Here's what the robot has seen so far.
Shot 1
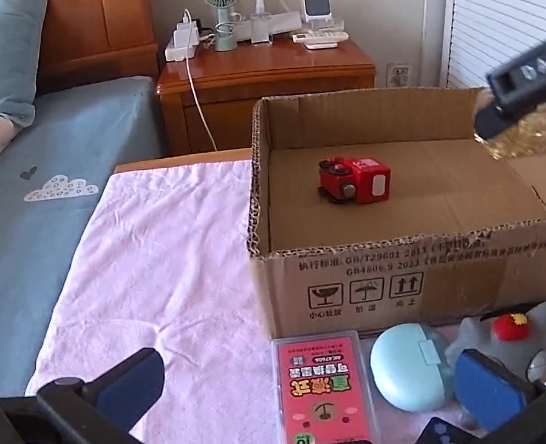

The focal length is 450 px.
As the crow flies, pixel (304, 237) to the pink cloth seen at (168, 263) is 4.4 in.
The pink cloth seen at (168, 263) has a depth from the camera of 14.2 in.
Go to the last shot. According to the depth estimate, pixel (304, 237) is 13.7 in from the camera.
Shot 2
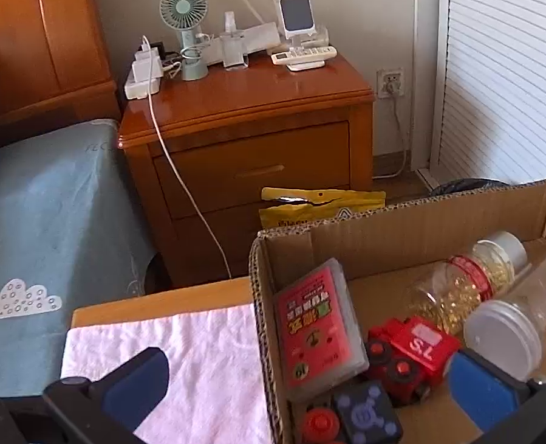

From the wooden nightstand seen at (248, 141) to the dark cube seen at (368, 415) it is 26.0 in.
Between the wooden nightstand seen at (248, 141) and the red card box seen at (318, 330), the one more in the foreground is the red card box.
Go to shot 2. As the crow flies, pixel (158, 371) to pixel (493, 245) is 9.8 in.
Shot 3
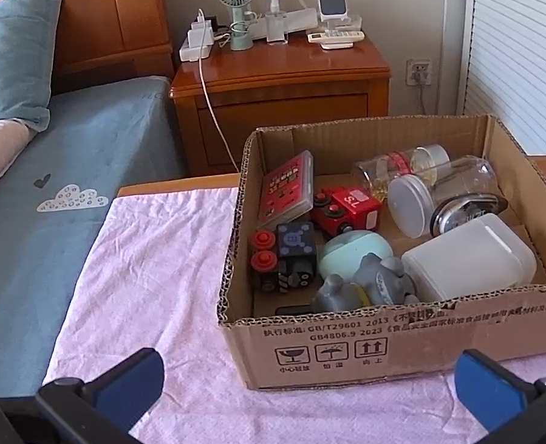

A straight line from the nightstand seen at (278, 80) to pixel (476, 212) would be 26.0 in long.
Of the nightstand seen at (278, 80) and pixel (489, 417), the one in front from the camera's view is pixel (489, 417).
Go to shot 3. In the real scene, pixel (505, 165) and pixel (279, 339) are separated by 11.5 in, point to point.
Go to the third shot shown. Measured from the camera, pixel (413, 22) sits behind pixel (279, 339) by 37.9 in.
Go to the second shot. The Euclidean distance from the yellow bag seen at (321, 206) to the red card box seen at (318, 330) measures 24.8 in.
